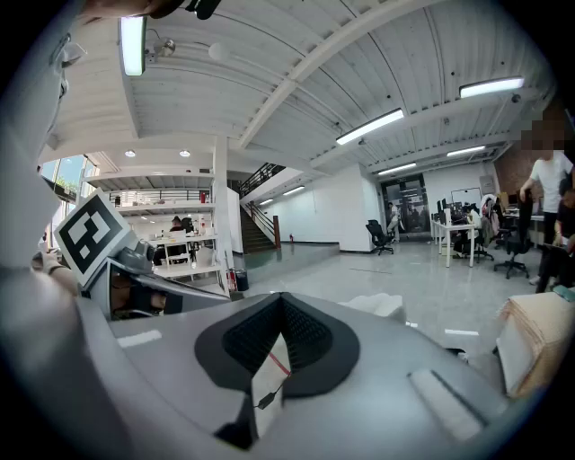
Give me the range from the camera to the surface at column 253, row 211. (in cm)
626.5
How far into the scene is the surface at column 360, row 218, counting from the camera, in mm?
3808
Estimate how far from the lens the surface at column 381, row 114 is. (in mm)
1690
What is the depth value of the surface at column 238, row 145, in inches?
92.3
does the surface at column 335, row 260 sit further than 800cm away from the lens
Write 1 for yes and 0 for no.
0
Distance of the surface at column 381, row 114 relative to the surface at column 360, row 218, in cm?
280.6
